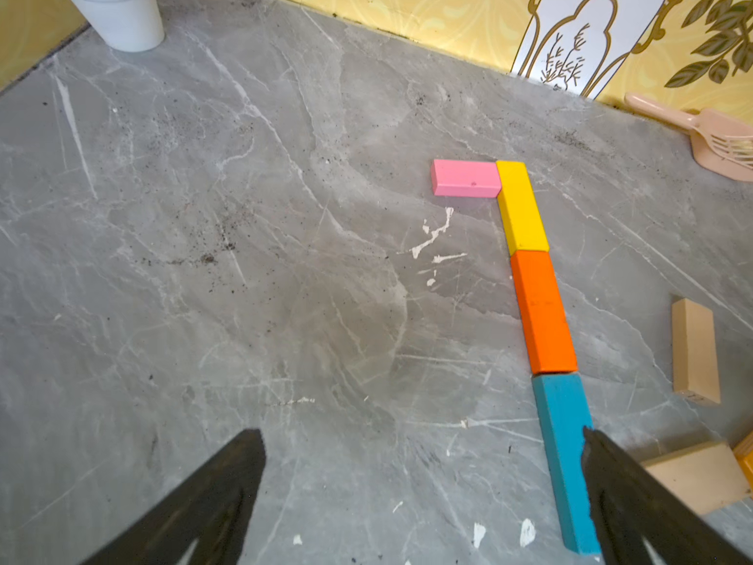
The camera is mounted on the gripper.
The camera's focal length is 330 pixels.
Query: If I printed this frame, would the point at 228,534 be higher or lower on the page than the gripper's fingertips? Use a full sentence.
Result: In the frame, the point at 228,534 appears lower than the gripper's fingertips.
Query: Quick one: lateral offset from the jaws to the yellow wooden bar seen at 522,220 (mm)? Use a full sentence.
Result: To line the gripper up with the yellow wooden bar seen at 522,220, it needs to move 91 mm to the right.
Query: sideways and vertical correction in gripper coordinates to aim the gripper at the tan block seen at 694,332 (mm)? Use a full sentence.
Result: To center the tan block seen at 694,332 on the tool axis, the gripper moves 222 mm to the right and 75 mm down.
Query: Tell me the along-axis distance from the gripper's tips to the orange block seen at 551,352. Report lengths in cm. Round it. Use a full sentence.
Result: Moving straight along its axis, the tool tip reaches the level of the orange block seen at 551,352 after 12 cm.
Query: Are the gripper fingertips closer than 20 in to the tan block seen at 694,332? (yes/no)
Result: yes
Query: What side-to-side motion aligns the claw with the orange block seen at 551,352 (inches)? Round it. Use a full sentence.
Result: For the fingers to line up with the orange block seen at 551,352, the hand should shift 4 in to the right.
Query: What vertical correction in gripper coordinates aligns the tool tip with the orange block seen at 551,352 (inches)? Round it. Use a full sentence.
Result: The up/down move of the end effector in its own frame that lines it up with the orange block seen at 551,352 is 3 in down.
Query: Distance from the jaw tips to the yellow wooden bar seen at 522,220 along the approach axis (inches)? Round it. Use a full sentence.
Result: For the fingertips to be even with the yellow wooden bar seen at 522,220, the arm must advance 8 in.
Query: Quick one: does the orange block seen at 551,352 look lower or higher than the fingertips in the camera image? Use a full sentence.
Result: The orange block seen at 551,352 is higher in the camera image.
